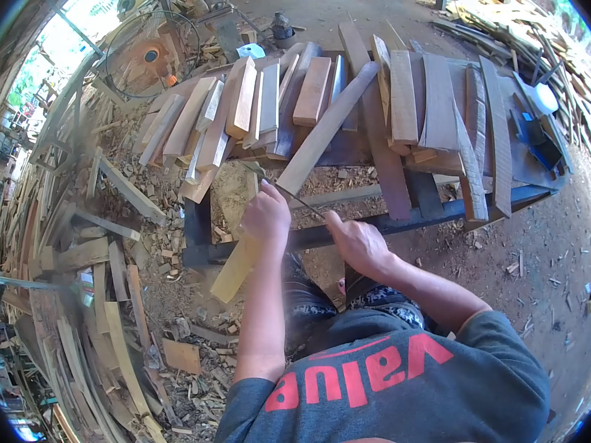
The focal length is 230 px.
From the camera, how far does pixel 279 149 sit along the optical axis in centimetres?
45.4

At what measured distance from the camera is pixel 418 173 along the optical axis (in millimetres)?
429

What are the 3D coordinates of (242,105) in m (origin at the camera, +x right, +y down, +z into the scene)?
(-0.114, -0.251, 0.438)

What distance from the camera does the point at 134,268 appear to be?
1260 mm

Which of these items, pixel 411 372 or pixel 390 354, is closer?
pixel 411 372

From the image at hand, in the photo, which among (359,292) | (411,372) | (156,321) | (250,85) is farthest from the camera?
(156,321)

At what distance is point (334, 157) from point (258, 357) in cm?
40.6

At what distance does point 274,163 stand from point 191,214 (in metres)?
0.231

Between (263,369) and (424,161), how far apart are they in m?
0.444

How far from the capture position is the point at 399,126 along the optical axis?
1.158ft

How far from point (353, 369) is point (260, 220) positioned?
286 millimetres

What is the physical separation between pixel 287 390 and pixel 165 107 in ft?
2.492

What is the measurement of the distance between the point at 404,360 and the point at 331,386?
91 mm

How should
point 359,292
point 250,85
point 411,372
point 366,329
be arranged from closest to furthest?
point 411,372
point 366,329
point 250,85
point 359,292

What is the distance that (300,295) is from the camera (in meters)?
0.579

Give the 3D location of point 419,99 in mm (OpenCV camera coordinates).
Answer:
(249, -245, 360)

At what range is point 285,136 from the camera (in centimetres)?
46.0

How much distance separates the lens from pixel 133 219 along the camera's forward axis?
1379mm

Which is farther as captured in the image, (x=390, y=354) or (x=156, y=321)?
(x=156, y=321)

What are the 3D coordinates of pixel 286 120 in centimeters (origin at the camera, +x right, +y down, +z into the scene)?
(-2.1, -22.4, 46.8)

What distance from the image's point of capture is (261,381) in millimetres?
251

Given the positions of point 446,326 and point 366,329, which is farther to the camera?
point 366,329

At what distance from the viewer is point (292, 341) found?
51.4cm
